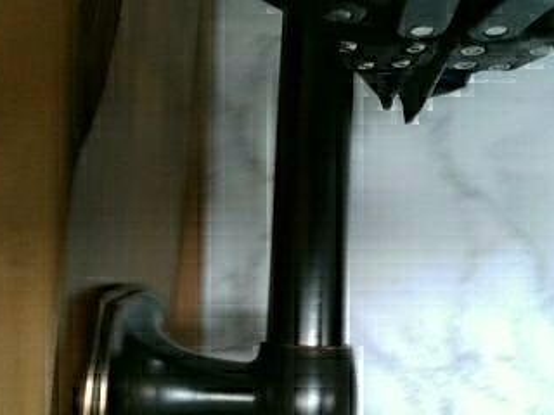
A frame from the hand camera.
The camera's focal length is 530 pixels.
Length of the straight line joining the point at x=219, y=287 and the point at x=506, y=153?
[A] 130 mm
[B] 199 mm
A
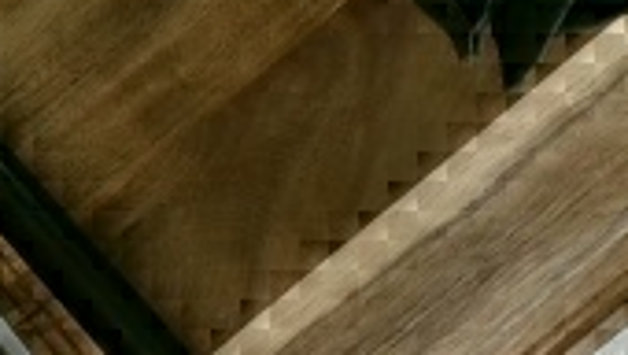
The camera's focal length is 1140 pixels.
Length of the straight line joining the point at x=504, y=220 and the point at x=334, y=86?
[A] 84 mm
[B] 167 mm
A
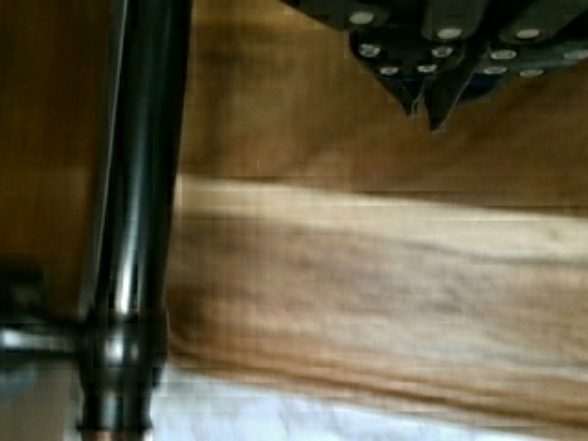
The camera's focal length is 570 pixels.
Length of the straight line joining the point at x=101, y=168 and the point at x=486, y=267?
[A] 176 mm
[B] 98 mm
A
